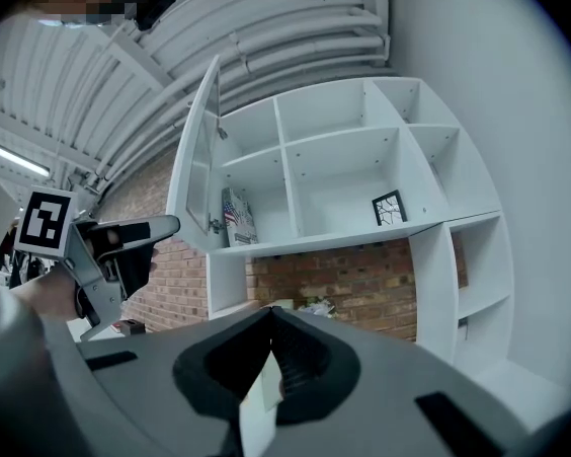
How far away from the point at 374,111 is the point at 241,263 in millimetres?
860

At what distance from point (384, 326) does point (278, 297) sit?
0.47 metres

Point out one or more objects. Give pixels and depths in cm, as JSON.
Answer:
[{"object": "book", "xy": [238, 217], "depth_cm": 55.3}]

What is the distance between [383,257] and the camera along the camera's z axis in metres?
0.58

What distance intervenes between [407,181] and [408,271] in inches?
14.34

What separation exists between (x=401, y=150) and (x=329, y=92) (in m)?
0.40

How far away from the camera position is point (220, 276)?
476 mm

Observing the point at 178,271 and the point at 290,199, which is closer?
the point at 290,199

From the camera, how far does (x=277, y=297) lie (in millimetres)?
651

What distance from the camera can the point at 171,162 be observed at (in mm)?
1138

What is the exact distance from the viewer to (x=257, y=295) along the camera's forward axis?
0.67 m

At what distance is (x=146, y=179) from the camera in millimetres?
1223

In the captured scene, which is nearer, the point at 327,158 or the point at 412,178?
the point at 412,178

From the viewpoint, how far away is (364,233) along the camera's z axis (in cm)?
34.1

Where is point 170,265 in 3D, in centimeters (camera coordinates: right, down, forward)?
(-76.6, 25.2, 85.1)

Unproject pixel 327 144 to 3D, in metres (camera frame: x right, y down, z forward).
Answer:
(0.142, -0.278, 0.466)

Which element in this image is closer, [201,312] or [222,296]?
[222,296]

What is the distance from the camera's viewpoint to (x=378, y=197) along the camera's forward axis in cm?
58.2
